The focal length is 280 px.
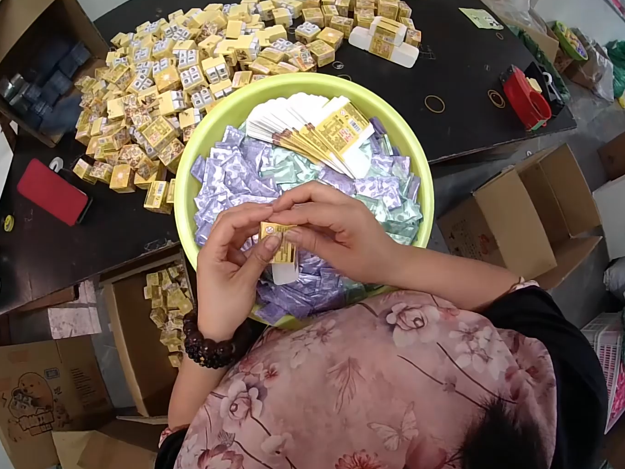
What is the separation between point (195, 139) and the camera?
347 millimetres

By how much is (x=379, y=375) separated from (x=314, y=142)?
0.298 meters

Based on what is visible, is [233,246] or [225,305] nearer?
[225,305]

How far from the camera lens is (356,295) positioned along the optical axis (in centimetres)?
37.2

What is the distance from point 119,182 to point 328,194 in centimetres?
42.8

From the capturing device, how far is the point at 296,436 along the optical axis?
0.176 meters

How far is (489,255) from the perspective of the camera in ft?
2.568

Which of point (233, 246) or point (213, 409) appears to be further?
point (233, 246)

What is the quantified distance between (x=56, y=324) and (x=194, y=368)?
1.483m

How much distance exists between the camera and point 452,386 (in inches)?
6.50

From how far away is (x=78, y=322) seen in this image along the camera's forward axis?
39.43 inches

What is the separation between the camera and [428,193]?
0.381 metres

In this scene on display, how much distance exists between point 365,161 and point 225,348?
1.015 feet

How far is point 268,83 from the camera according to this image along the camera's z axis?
34.8 cm

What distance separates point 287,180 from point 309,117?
3.74 inches

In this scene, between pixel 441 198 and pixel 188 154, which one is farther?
pixel 441 198

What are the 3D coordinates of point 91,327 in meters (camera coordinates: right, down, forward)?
(-1.085, 0.461, 1.019)

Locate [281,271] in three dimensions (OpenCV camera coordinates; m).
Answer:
(-0.037, 0.045, 0.341)

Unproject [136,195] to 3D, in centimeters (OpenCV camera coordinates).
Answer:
(-33.8, -8.0, 46.6)

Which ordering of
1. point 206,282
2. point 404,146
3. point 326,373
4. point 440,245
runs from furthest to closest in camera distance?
1. point 440,245
2. point 404,146
3. point 206,282
4. point 326,373

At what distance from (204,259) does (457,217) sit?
930mm

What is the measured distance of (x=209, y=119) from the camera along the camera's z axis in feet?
1.151

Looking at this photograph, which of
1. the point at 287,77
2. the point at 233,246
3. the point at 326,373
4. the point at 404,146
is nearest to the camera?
the point at 326,373
